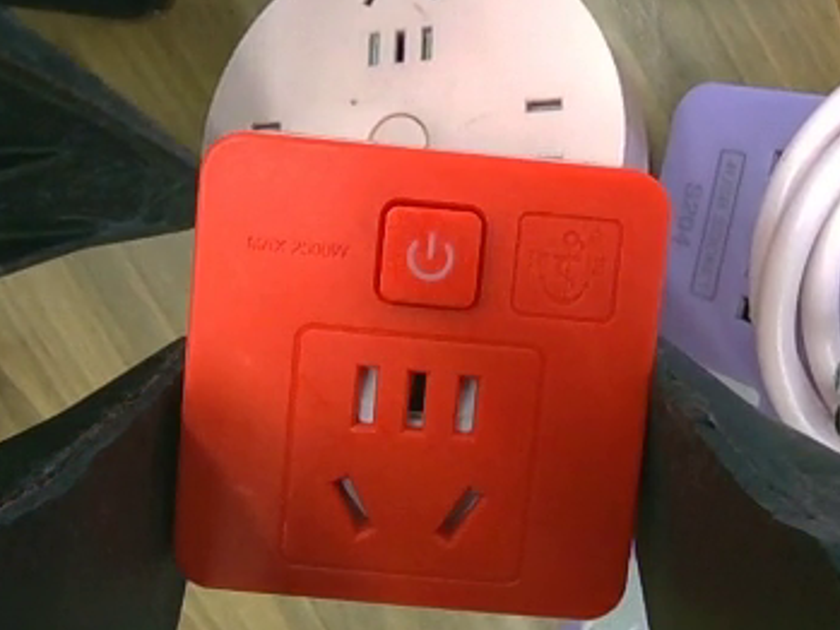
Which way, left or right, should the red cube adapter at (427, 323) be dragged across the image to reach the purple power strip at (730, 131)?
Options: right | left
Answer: right
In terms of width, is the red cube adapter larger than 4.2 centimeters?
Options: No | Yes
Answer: Yes
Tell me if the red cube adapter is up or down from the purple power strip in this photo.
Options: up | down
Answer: down
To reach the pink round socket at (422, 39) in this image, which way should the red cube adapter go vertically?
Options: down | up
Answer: up
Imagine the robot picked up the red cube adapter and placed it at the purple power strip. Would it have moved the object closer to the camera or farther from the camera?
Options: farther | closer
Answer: farther
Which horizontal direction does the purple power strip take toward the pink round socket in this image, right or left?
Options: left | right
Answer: left
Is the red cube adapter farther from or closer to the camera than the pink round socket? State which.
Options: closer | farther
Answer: closer
